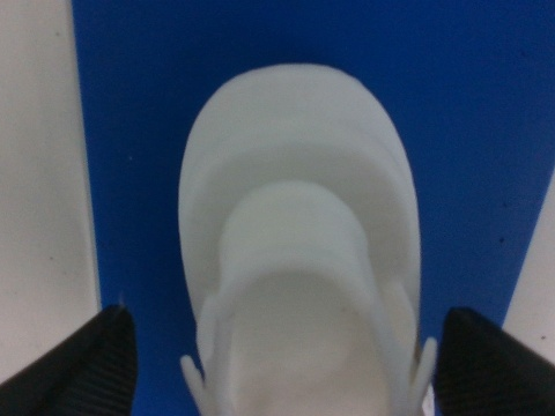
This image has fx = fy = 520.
the surface at (229, 184) depth value (millimeters): 119
the surface at (195, 258) camera depth (millimeters): 127
the surface at (544, 134) distance from lens (millimeters): 122
the surface at (442, 398) depth from viewpoint (millimeters): 117
